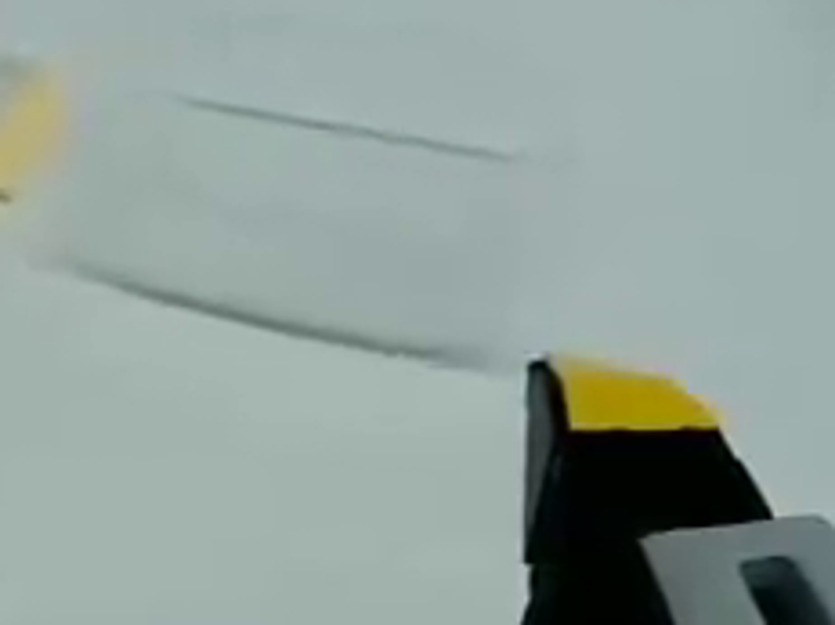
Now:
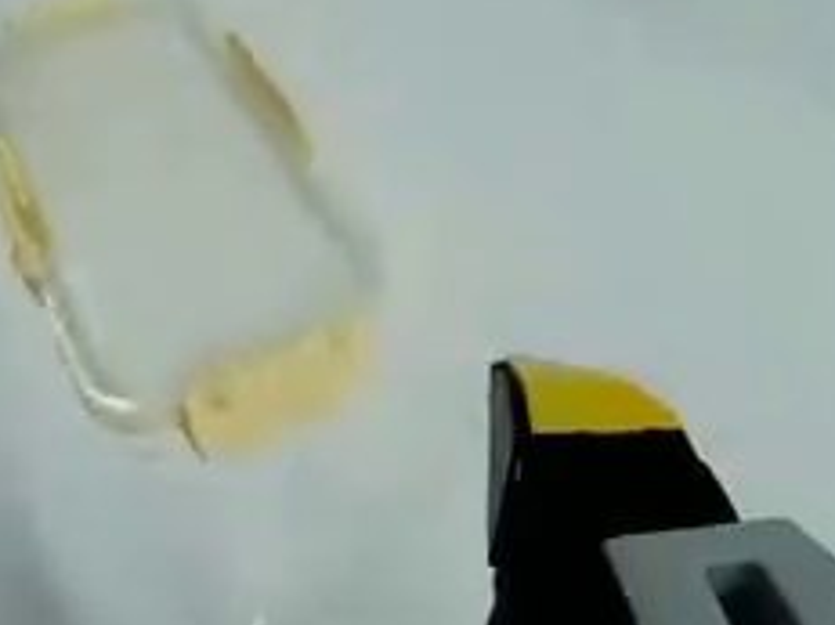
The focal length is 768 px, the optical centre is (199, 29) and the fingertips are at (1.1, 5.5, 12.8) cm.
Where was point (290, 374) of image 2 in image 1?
[19, 130]
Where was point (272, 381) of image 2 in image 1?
[11, 138]
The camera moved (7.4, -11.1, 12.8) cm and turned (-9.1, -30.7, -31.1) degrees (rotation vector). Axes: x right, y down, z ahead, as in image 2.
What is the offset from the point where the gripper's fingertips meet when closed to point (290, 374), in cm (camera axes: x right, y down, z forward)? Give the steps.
In image 1: (19, 130)
Lens distortion: too large to triangulate
Depth by eye ≈ 21.7 cm
Right of the camera ≈ 2.8 cm
Down from the camera ≈ 10.6 cm
From the fingertips = (right, down, depth) - fingertips = (2.8, 10.6, 21.7) - (1.1, 5.5, 12.8) = (1.7, 5.1, 8.9) cm
Between the fingers? no
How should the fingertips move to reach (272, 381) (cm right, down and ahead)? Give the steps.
In image 1: (11, 138)
Lens distortion: too large to triangulate
Depth by eye ≈ 21.5 cm
Right of the camera ≈ 2.2 cm
Down from the camera ≈ 10.7 cm
From the fingertips = (right, down, depth) - fingertips = (2.2, 10.7, 21.5) - (1.1, 5.5, 12.8) = (1.1, 5.2, 8.7) cm
Between the fingers? no
